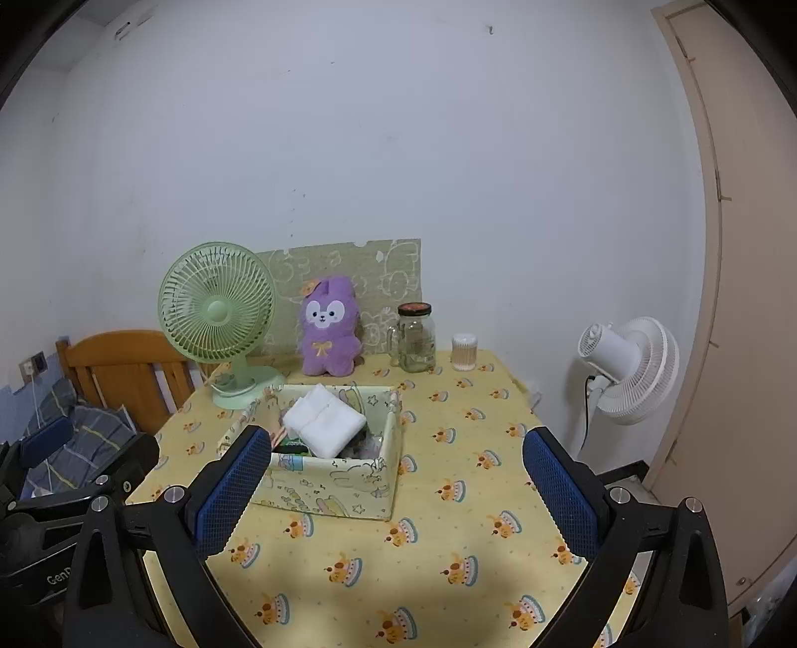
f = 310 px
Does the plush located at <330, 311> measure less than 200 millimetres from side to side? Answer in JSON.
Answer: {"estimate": true}
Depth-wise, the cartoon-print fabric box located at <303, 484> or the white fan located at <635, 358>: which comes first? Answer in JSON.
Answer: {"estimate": "cartoon-print fabric box"}
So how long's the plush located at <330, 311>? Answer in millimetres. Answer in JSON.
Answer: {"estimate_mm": 226}
